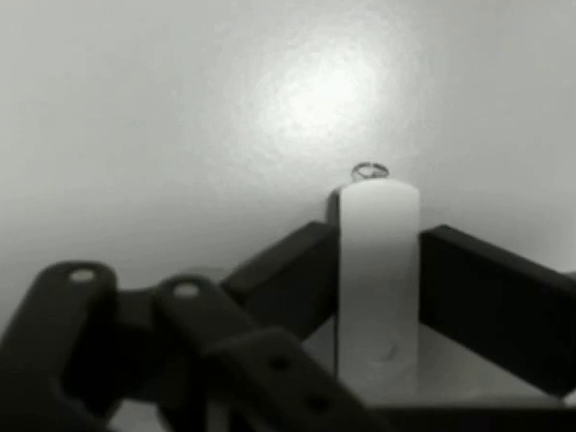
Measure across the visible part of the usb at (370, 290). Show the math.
Real span ≈ 1.9 cm
Edge pixels: (338, 290), (419, 290)
Span in pixels = 419 - 338 = 81 px
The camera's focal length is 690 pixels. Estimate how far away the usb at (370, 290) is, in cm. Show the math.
Distance = focal length · real span / span in pixels = 690 · 1.9 / 81 = 16.2 cm
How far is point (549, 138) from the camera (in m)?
0.177
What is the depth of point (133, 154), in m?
0.180
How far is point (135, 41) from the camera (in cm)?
18.1
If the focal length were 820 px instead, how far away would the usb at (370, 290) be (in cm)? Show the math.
Distance = focal length · real span / span in pixels = 820 · 1.9 / 81 = 19.2 cm
